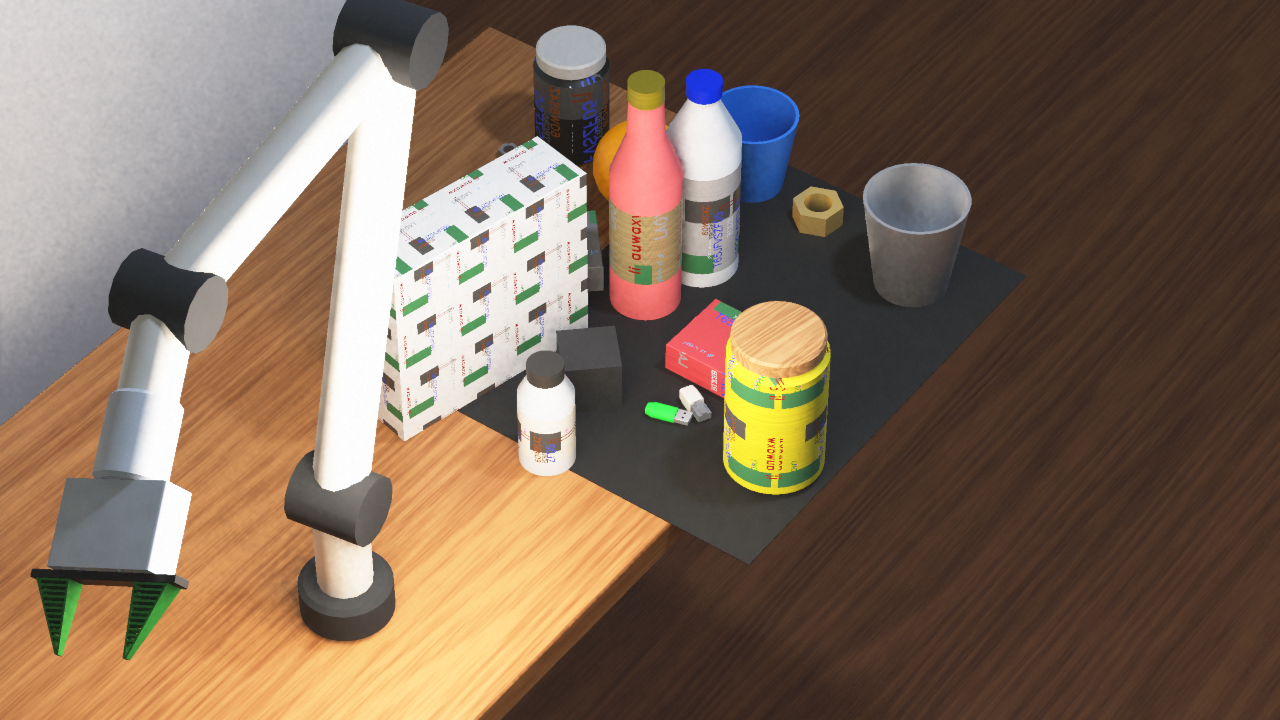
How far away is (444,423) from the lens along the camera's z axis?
8.978ft

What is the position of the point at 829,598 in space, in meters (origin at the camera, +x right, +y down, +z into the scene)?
(0.200, 0.251, 3.567)

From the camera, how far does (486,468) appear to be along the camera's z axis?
106.29 inches

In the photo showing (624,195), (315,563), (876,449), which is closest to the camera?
(315,563)

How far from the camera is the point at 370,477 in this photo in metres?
2.486

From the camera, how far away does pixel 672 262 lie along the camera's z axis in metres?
2.792

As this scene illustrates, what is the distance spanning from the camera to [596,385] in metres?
2.726

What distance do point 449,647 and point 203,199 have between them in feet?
2.387

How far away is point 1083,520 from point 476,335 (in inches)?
44.78

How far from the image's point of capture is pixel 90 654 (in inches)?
100.69

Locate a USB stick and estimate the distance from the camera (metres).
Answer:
(668,413), 2.731 metres

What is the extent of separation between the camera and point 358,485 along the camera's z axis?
8.132 feet

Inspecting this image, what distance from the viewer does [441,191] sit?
2674 mm

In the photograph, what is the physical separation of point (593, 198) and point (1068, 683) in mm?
869

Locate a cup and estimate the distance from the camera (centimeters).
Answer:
(914, 230), 286.1 centimeters

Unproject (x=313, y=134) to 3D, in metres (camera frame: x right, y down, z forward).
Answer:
(-0.222, -0.153, 2.298)

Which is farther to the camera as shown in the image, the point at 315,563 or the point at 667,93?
the point at 667,93

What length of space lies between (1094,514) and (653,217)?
3.502 ft

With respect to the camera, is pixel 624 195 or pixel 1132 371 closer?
pixel 624 195
